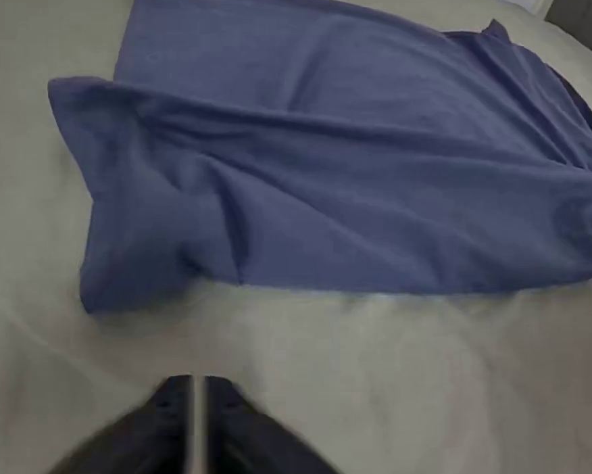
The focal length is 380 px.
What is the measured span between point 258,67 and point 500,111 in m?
0.267

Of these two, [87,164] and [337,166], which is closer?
[87,164]

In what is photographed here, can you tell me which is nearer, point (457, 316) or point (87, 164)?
point (87, 164)

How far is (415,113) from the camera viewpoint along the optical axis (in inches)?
12.14

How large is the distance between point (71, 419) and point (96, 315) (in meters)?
0.049

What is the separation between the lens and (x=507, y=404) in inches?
7.81

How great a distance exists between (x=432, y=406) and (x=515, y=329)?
0.289 ft

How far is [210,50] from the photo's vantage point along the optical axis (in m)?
0.283

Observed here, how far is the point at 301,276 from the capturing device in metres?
0.200

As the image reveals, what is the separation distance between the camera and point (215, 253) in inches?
7.23

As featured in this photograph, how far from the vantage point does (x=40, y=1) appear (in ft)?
0.937

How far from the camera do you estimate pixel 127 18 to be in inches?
11.51

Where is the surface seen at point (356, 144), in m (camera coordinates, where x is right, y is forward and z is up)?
(0.043, 0.256, 0.062)

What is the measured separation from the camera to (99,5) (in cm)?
29.9

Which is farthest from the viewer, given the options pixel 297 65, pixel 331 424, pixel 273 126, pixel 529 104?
pixel 529 104

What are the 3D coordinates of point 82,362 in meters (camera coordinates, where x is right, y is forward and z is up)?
(-0.088, 0.140, -0.056)

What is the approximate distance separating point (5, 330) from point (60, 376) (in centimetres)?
3.5

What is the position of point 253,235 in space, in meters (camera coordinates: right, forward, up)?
(-0.022, 0.198, 0.001)

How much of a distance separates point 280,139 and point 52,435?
20.5cm

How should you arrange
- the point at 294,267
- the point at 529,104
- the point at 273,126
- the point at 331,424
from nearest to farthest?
1. the point at 331,424
2. the point at 294,267
3. the point at 273,126
4. the point at 529,104

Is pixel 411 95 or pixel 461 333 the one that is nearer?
pixel 461 333

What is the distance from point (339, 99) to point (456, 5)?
0.602 meters

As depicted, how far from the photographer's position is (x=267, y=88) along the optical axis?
0.270 meters
